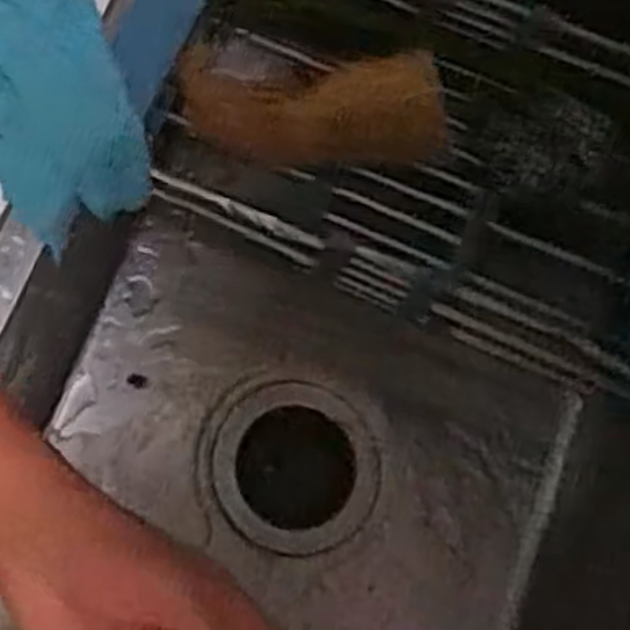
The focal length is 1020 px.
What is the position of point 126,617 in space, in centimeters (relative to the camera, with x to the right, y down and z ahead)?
(-7.3, 11.6, 40.0)

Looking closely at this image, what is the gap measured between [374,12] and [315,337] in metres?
0.223

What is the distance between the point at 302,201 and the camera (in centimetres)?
63.0

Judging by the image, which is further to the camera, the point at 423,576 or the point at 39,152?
the point at 423,576

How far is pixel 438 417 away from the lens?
70.4cm

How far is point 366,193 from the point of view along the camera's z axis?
626 mm

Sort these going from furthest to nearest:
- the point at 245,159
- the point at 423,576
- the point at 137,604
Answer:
the point at 423,576, the point at 245,159, the point at 137,604

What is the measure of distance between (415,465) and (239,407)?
0.123 metres

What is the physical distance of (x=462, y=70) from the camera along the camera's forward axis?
2.062ft

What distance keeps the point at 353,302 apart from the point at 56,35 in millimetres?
281

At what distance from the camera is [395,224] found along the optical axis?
63.5 cm

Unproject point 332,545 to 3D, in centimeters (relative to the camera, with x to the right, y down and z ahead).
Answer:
(1.0, 15.0, 69.5)

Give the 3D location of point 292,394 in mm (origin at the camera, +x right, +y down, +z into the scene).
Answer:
(-16, 53, 708)

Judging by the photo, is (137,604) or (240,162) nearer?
(137,604)

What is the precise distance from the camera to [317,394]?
70.9cm

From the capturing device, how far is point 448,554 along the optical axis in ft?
2.263

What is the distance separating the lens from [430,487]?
701 millimetres

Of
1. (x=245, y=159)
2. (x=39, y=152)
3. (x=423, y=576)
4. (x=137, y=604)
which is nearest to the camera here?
(x=137, y=604)

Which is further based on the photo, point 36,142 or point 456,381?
point 456,381

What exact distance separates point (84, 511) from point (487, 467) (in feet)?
1.174

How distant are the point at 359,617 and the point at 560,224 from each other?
27.9cm

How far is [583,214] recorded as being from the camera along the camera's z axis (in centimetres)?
63.6

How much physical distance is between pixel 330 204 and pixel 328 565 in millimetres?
238
